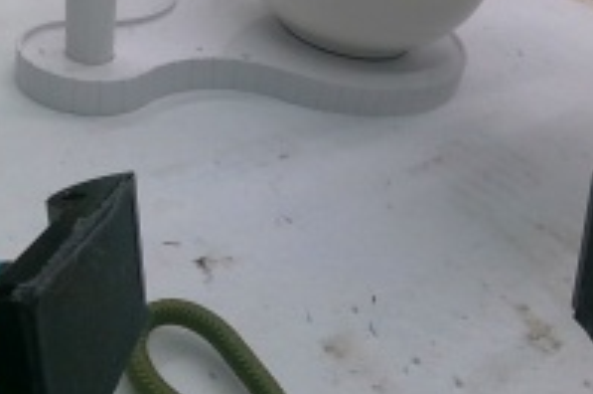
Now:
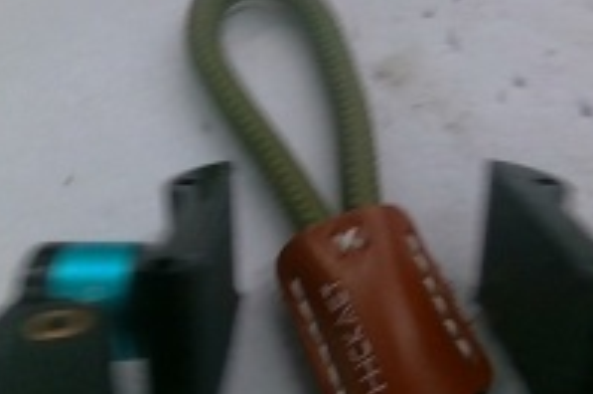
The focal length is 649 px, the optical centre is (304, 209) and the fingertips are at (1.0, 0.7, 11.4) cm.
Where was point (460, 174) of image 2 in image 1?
out of view
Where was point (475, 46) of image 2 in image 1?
[386, 334]
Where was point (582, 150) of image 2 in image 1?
out of view
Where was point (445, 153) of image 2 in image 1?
out of view
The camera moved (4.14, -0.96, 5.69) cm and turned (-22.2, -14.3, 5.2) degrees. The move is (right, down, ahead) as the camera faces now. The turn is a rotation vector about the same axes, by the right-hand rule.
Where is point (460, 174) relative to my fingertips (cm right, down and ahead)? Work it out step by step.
In image 1: out of view, so can't triangulate
Depth by eye ≈ 12.2 cm
Right of the camera = (x - centre x) * depth / focal length = (460 - 304) * 12.2 / 649 = 2.9 cm
Down from the camera = (y - centre y) * depth / focal length = (174 - 209) * 12.2 / 649 = -0.7 cm
From the fingertips = (right, down, depth) - fingertips = (2.9, -0.7, 12.2) - (1.0, 0.7, 11.4) = (1.9, -1.4, 0.8) cm
Would the fingertips close on that exact spot? maybe
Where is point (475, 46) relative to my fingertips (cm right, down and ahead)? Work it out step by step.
In image 1: (386, 334)
Lens distortion: small
With the camera's turn undone = (386, 334) rotated by (22.2, 14.3, -5.2) degrees = (562, 62)
Parallax in x = 562 - 475 = 87 px
Pixels from centre = 562 - 304 = 258 px
Depth = (focal length * move right - pixels from centre * move ahead) / parallax = (649 * 4.14 - 258 * 5.69) / 87 = (2686.86 - 1468.02) / 87 = 1218.84 / 87 = 14.0 cm
Right of the camera = (x - centre x) * depth / focal length = (475 - 304) * 14.0 / 649 = 3.7 cm
Down from the camera = (y - centre y) * depth / focal length = (46 - 209) * 14.0 / 649 = -3.5 cm
From the fingertips = (right, down, depth) - fingertips = (3.7, -3.5, 14.0) - (1.0, 0.7, 11.4) = (2.7, -4.2, 2.6) cm
Would the fingertips close on that exact spot? no
